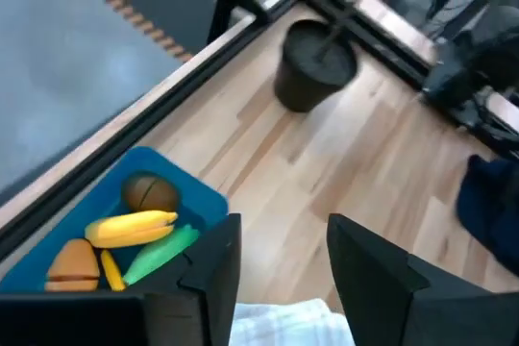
(1) What width must the gripper clear to close on the brown kiwi at 150,193 in centimetres? Round it.
Solution: 4
(2) depth of the orange carrot at 71,264
Use centimetres. Round it.
Solution: 30
(3) Please report the distance between the lens and the banana at 133,229. Use centimetres. Round it.
Solution: 32
(4) please estimate depth for the brown kiwi at 150,193
Use centimetres. Round it.
Solution: 34
(5) What's the depth to the box at 196,196 in centimetres? Round it.
Solution: 36
(6) Need the brown kiwi at 150,193's length. Use centimetres. Round it.
Solution: 6
